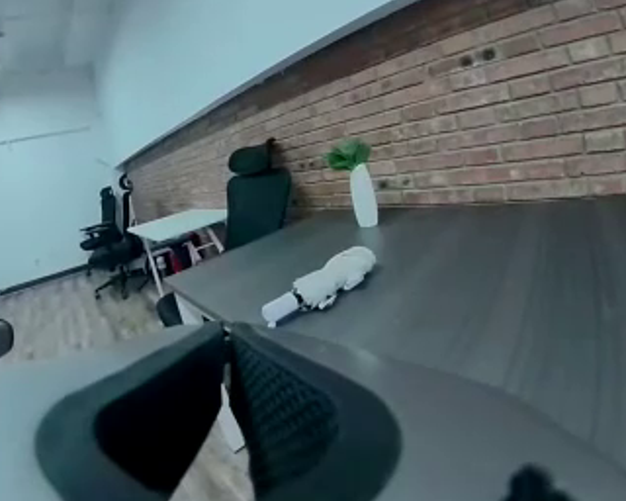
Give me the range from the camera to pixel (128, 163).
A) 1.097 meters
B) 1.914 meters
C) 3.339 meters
C
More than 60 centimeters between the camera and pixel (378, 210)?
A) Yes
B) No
A
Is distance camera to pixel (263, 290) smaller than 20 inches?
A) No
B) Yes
A
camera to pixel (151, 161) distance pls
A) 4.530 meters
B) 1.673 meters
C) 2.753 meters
C
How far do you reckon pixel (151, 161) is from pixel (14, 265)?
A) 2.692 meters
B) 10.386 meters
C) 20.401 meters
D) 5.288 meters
A
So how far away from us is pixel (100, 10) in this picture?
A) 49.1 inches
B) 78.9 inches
B
